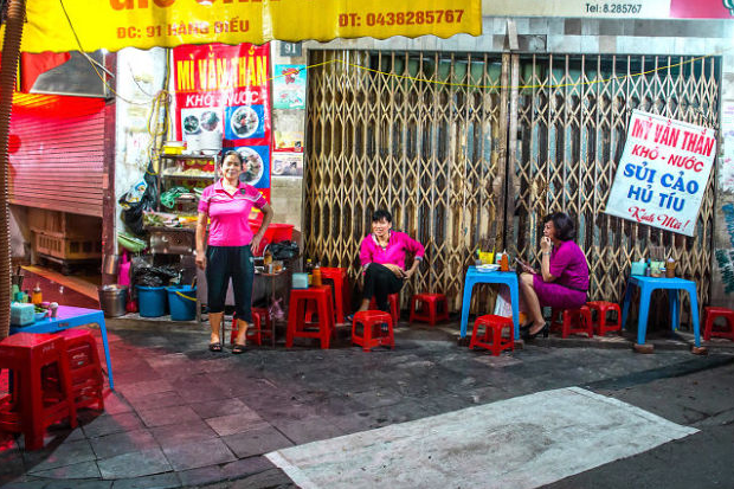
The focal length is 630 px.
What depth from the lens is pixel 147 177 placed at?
8172 mm

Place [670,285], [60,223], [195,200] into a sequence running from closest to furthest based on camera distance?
[670,285], [195,200], [60,223]

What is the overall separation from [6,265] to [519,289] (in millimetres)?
4823

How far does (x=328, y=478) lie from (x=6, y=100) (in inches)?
127

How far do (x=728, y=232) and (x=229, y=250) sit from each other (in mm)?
5749

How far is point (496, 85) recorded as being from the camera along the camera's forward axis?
753 centimetres

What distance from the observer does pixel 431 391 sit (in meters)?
5.22

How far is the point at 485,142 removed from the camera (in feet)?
25.0

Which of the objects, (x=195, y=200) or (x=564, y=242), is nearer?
(x=564, y=242)

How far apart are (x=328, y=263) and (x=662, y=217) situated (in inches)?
162

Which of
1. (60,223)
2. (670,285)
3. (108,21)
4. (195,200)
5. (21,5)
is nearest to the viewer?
(21,5)

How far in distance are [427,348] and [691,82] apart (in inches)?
177

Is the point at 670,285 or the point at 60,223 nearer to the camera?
the point at 670,285

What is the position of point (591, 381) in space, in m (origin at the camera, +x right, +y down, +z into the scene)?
(1.97, 1.20, 5.47)

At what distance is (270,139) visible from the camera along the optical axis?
25.5 ft

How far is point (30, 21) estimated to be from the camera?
17.7ft

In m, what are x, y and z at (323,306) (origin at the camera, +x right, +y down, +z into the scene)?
(-0.43, 0.62, 6.50)

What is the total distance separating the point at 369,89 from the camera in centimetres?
773

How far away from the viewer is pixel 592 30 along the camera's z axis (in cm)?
723

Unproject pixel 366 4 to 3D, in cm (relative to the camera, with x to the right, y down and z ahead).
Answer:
(0, -182, 468)

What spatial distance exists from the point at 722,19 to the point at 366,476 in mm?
6612

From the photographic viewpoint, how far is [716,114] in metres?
7.22

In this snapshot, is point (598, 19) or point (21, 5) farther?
point (598, 19)
